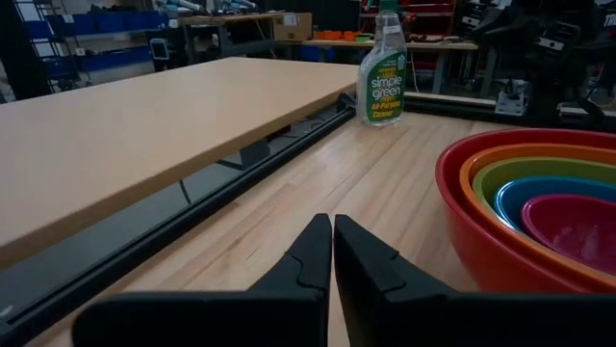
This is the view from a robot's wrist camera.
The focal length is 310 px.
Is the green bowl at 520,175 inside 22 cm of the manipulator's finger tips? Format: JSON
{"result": false}

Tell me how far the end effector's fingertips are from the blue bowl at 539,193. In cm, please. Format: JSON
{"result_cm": 28.3}

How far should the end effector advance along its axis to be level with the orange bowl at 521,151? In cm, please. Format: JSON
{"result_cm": 21.3}

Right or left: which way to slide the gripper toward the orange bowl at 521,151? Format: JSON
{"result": "right"}

